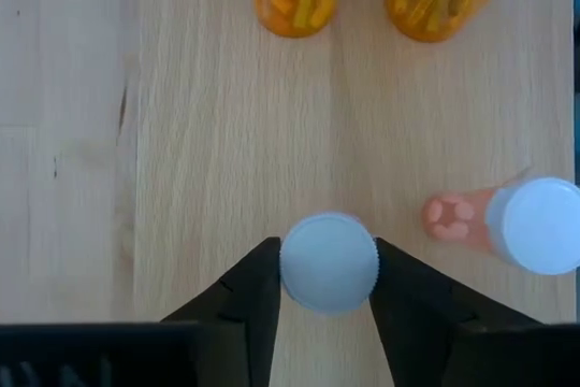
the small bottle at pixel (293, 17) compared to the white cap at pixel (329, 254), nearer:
the white cap
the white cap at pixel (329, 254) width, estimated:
2.5 centimetres
